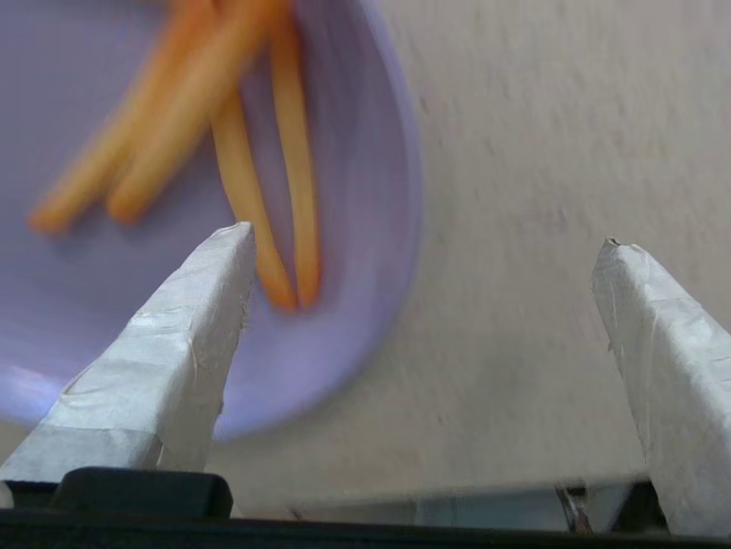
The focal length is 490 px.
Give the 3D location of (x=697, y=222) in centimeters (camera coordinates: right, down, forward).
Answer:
(11.0, -1.7, 15.8)

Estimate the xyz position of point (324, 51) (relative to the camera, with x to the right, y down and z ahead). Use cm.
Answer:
(-1.1, -5.9, 13.0)

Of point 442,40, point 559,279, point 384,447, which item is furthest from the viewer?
point 384,447

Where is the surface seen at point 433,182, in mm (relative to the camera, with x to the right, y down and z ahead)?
(21, -29, 153)

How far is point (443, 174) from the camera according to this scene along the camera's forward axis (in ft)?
0.496

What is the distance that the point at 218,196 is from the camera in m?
0.159

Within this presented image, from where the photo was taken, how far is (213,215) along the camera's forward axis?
0.532ft

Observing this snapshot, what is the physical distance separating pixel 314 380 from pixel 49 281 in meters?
0.100

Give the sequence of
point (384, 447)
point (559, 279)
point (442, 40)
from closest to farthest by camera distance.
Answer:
point (442, 40), point (559, 279), point (384, 447)

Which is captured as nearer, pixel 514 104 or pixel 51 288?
pixel 514 104

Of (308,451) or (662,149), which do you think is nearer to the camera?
(662,149)

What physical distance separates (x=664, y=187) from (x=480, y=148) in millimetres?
61

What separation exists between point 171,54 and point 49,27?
0.107 ft

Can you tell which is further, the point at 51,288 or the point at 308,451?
the point at 308,451

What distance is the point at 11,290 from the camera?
0.576ft

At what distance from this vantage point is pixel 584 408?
0.213 m

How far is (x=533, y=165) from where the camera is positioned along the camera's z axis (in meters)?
0.148

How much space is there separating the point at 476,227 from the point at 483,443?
117 mm

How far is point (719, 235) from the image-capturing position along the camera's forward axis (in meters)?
0.161

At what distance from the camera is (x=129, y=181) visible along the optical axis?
0.146 metres

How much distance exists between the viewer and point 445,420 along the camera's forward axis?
0.218 meters

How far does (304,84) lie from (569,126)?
0.077m

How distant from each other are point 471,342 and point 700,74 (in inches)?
4.45
